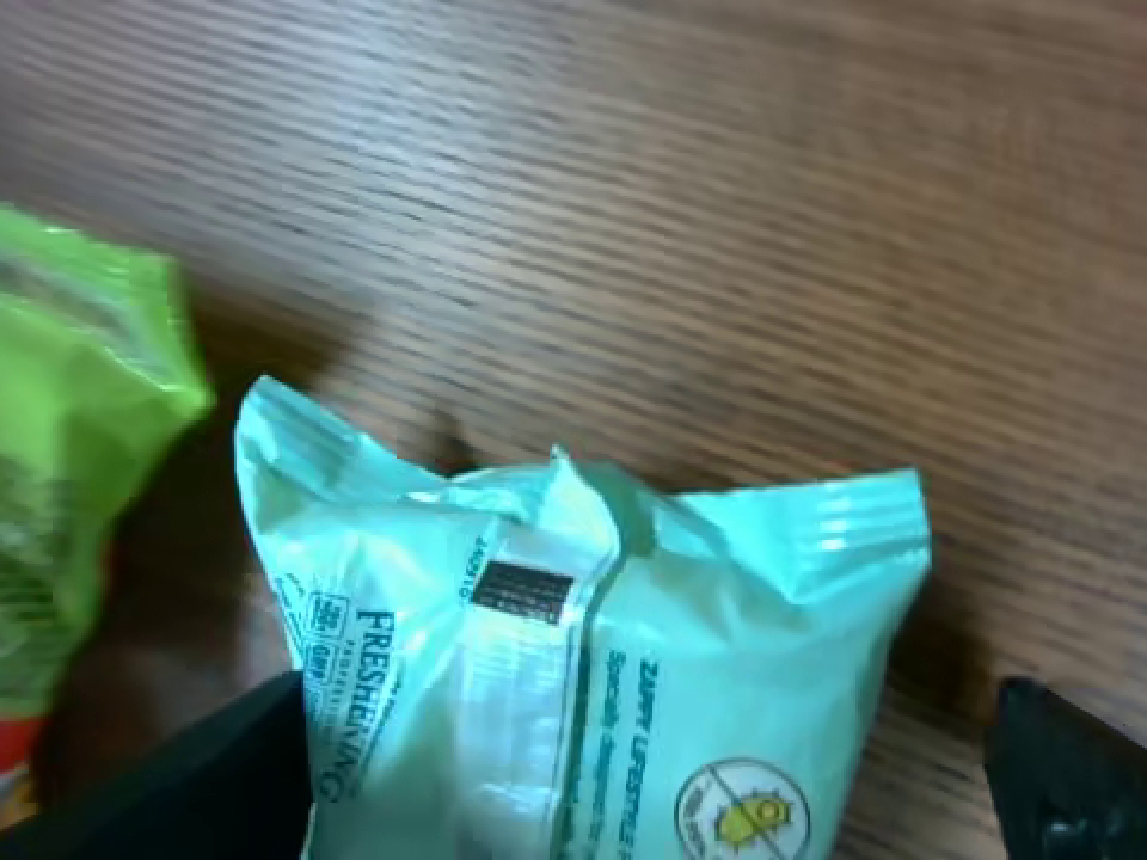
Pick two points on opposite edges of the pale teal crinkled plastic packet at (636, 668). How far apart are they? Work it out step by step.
Real size ≈ 6.2 cm
Edges: (283, 618), (874, 702)
Size in the image = √((874 - 283)² + (702 - 618)²) = 597 px
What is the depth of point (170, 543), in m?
0.12
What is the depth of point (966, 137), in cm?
9.3
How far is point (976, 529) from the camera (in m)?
0.10
